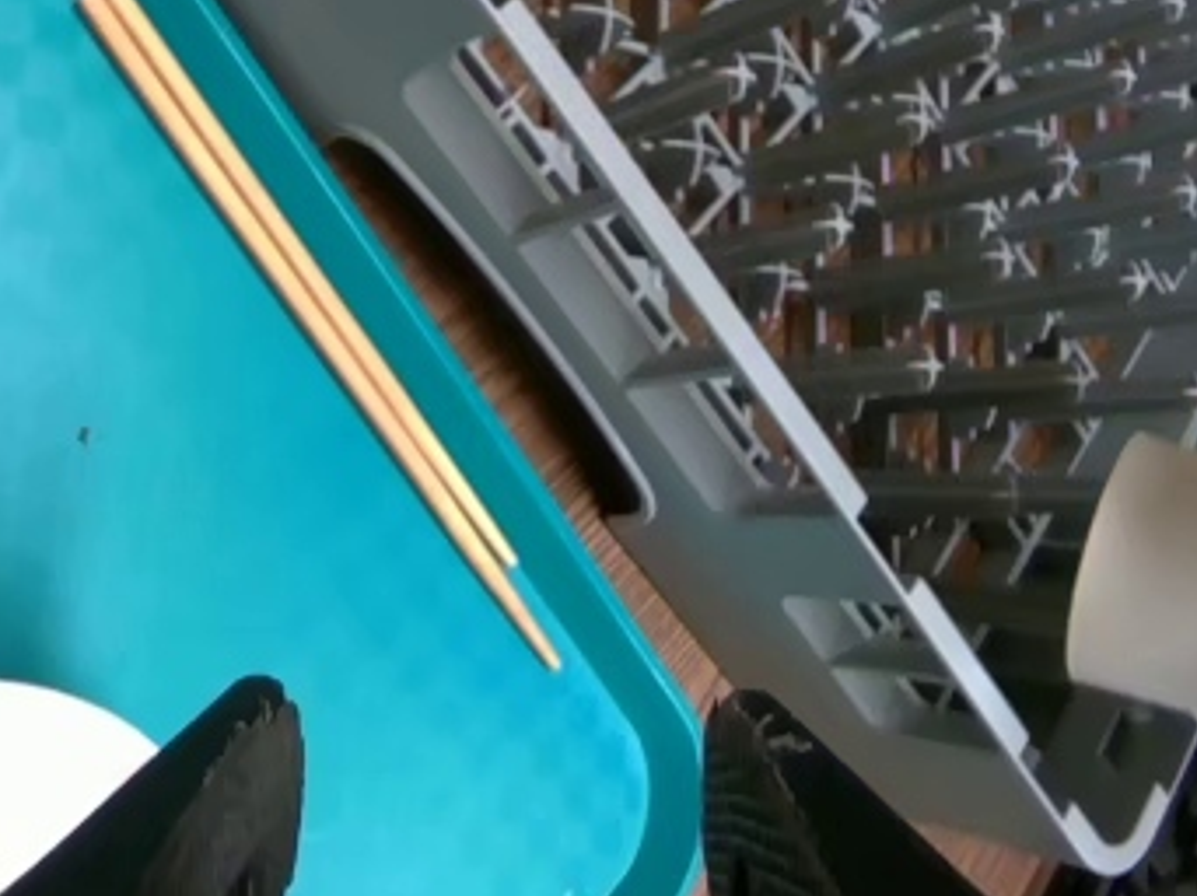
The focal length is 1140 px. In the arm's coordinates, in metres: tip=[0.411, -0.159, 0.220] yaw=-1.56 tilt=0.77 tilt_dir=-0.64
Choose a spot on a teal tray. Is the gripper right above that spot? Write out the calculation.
Teal tray: pixel (159, 526)
Where the gripper would land: (50, 562)
Gap right in the image ≈ 0.027 m
Gap up in the image ≈ 0.009 m
Image right, in the arm's axes = (cos(yaw), sin(yaw)) = (cos(-1.56), sin(-1.56)) = (0.011, -1.000)
Image up, in the arm's axes = (-sin(yaw), cos(yaw)) = (1.000, 0.011)
Move = gap right * image right + gap up * image up = 0.027 * (0.011, -1.000) + 0.009 * (1.000, 0.011) = (0.009, -0.027) m
Target = tip + move = (0.411, -0.159) + (0.009, -0.027) = (0.420, -0.186) m
Distance to move = sqrt(0.009^2 + (-0.027)^2) = 0.028 m
Lined up (within 0.02 m)? 0.028 >= 0.02, so no
